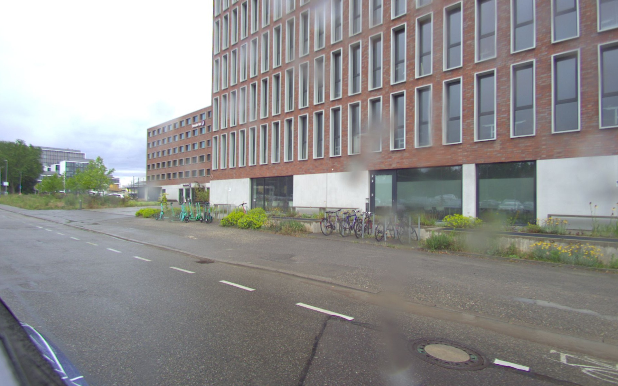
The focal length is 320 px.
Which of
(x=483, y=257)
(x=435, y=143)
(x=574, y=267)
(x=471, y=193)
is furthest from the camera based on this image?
(x=435, y=143)

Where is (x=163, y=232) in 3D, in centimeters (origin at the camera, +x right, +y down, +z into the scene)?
(-697, 198, 1595)

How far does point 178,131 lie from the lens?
258 ft

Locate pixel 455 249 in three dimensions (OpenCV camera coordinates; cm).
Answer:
(458, 171, 974)

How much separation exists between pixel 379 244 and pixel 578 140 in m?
8.10

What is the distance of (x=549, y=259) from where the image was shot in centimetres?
836

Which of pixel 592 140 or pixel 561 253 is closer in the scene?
pixel 561 253

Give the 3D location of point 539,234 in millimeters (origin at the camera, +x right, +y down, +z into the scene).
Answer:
(7189, 1279, 9800)

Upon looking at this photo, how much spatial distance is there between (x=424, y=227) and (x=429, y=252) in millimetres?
2799

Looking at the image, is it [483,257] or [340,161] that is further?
[340,161]

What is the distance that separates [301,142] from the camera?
21.6 metres

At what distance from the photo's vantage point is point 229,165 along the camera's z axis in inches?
1060

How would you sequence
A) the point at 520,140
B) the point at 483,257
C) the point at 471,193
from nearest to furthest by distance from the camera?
the point at 483,257 < the point at 520,140 < the point at 471,193

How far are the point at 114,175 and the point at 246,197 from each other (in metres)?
26.0

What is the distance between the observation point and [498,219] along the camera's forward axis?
13.7 m

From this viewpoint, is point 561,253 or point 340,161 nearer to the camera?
point 561,253

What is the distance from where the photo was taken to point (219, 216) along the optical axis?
23107 millimetres

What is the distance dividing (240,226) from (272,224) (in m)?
1.60

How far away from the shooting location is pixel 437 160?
595 inches

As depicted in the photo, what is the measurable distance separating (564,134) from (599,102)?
4.56 ft

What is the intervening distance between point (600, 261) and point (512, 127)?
7.17 metres

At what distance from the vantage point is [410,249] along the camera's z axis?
1043cm

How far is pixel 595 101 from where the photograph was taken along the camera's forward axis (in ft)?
37.3
